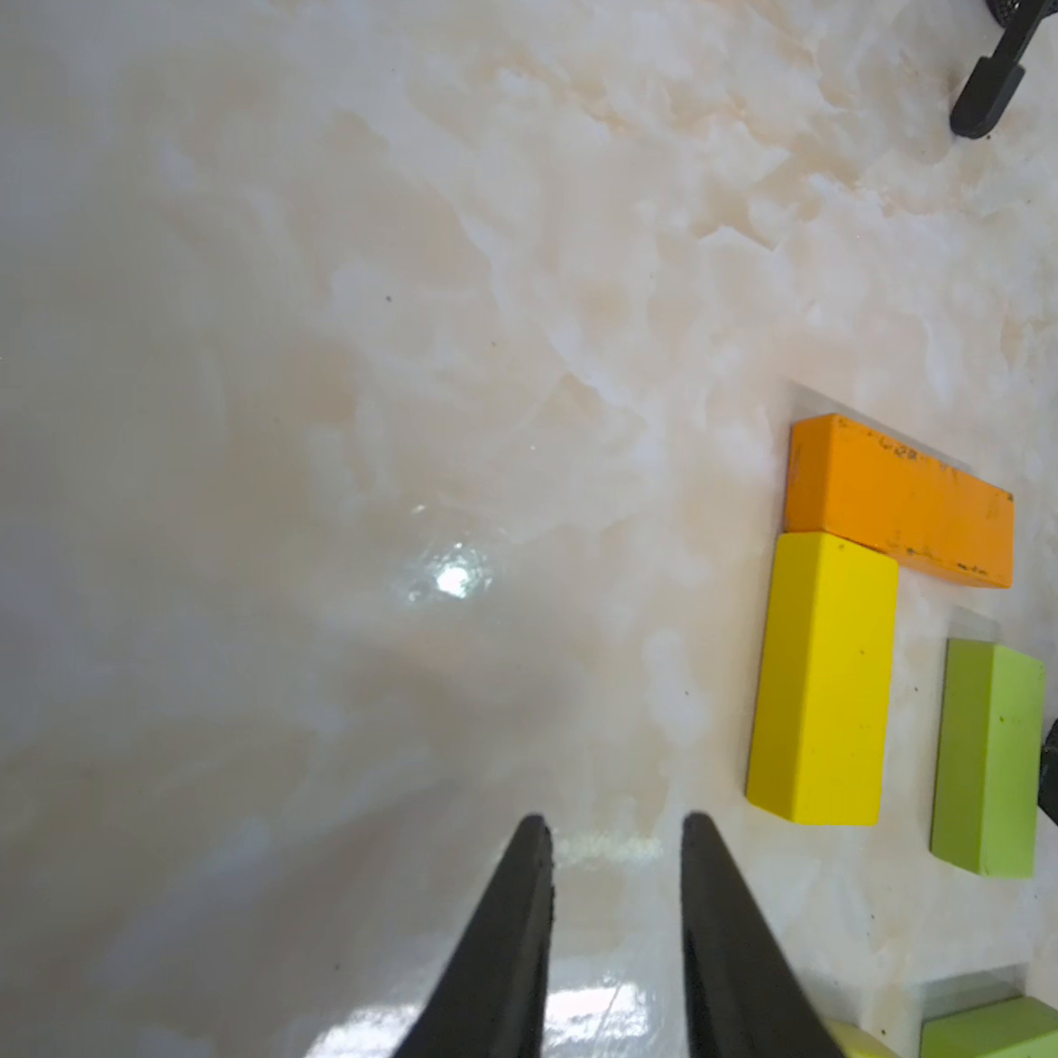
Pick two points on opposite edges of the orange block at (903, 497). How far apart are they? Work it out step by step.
Actual span ≈ 2.9 cm
Edge pixels: (887, 554), (918, 450)
Span in the image = sqrt((918 - 887)^2 + (554 - 450)^2) = 109 px
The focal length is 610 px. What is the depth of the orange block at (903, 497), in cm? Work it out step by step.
Depth = focal length * actual span / span in the image = 610 * 2.9 / 109 = 16.2 cm
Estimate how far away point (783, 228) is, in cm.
16.3
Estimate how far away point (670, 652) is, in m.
0.133
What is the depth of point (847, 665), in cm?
14.1
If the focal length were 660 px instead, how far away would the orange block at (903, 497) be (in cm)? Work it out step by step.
Depth = focal length * actual span / span in the image = 660 * 2.9 / 109 = 17.6 cm
